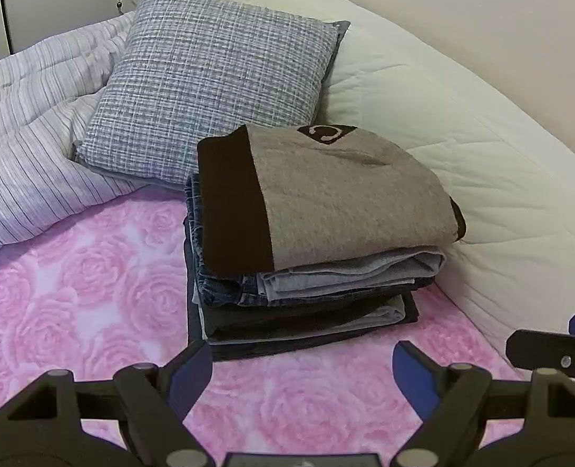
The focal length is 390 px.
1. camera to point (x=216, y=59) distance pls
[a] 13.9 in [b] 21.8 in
b
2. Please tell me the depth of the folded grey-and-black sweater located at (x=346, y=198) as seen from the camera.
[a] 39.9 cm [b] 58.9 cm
a
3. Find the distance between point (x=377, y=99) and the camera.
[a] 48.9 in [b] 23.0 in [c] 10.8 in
b
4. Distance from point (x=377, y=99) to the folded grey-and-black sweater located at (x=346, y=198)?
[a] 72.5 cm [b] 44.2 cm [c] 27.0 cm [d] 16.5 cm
c
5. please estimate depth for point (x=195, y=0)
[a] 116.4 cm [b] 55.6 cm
b
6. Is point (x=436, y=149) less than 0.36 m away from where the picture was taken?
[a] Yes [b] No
b
